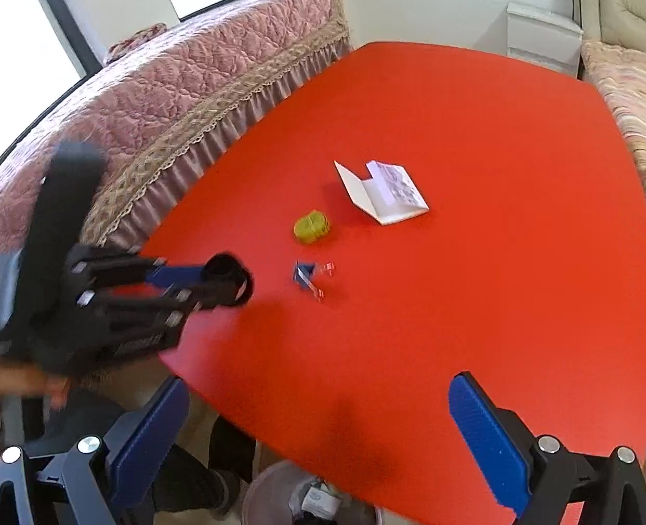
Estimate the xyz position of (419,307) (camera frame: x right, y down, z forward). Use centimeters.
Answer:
(6.9, 3.1, 22.1)

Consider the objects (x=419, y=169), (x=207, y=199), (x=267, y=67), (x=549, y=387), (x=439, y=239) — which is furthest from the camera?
(x=267, y=67)

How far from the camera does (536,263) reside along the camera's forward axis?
0.718 feet

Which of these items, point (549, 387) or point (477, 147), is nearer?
point (549, 387)

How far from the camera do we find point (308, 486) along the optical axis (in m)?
0.51

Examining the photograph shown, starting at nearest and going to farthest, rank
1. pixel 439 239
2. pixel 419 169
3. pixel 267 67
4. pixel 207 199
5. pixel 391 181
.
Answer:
1. pixel 439 239
2. pixel 391 181
3. pixel 419 169
4. pixel 207 199
5. pixel 267 67

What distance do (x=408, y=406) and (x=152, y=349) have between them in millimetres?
155

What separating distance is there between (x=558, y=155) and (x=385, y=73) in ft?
1.04

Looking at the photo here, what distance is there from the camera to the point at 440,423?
17.1 cm

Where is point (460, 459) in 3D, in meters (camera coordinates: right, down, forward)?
(0.085, 0.117, 0.154)

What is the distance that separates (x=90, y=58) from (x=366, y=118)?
104.8cm

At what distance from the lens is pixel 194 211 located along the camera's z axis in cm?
34.6

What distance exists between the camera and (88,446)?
57mm

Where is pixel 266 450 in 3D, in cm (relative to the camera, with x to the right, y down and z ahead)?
(-12.1, 40.3, 59.5)

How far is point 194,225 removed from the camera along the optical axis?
33.2 cm

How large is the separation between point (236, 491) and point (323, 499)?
166 mm

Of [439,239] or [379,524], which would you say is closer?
[439,239]

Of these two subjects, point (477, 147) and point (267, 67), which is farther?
point (267, 67)

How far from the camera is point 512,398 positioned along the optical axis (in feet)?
0.55

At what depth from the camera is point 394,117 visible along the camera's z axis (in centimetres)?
37.7

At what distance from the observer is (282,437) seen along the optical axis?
7.32 inches

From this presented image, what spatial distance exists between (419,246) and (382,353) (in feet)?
0.31

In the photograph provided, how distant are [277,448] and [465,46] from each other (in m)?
1.98
